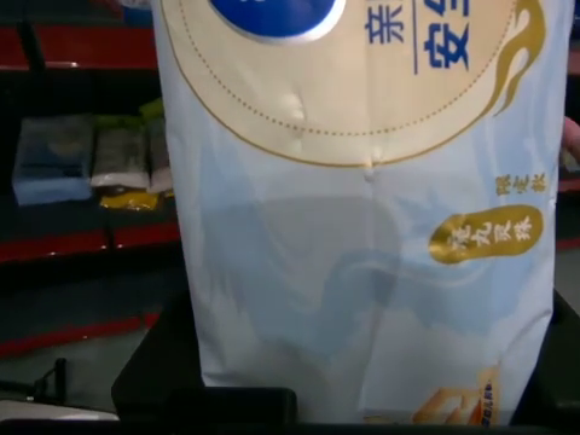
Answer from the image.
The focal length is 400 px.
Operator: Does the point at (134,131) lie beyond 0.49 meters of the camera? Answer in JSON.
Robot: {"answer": true}
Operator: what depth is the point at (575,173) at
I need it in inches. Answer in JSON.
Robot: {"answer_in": 40.7}
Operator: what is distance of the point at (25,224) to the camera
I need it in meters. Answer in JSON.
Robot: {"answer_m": 0.754}
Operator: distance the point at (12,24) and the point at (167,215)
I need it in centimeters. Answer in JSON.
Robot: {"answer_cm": 43.3}
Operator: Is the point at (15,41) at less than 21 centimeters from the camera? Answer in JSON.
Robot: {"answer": false}
